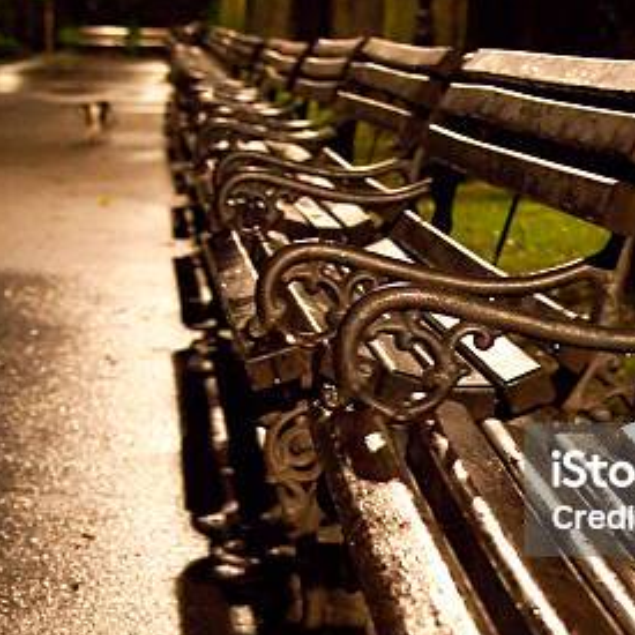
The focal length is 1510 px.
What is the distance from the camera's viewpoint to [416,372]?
3390 millimetres

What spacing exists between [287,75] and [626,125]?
7.06 meters

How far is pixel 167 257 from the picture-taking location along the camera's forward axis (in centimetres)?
846

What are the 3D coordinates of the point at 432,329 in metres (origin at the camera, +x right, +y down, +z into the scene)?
(0.23, 0.02, 3.05)

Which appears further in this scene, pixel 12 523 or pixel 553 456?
pixel 12 523

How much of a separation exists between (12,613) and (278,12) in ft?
72.9

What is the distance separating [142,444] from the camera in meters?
4.81

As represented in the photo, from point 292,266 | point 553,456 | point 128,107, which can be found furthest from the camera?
point 128,107

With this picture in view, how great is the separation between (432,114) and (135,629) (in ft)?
7.92

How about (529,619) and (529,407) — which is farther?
(529,407)

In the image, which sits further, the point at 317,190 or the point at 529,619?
the point at 317,190

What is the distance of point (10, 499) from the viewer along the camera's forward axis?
13.9ft

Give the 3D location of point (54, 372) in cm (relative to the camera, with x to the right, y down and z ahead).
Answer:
(-98, 21, 574)

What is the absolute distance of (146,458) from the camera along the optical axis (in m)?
4.66

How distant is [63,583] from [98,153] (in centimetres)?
1163

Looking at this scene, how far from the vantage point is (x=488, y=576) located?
2.20 metres

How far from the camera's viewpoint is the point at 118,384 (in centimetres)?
558

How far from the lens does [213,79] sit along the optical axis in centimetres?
1165

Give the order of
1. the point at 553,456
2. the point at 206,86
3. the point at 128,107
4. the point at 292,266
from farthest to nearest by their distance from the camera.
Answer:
1. the point at 128,107
2. the point at 206,86
3. the point at 292,266
4. the point at 553,456

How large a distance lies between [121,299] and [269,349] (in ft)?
13.2

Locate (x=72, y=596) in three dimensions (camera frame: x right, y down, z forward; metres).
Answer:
(-0.56, 0.64, 3.54)

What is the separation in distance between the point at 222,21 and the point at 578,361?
43.5 meters

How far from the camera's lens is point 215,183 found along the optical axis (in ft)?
16.7
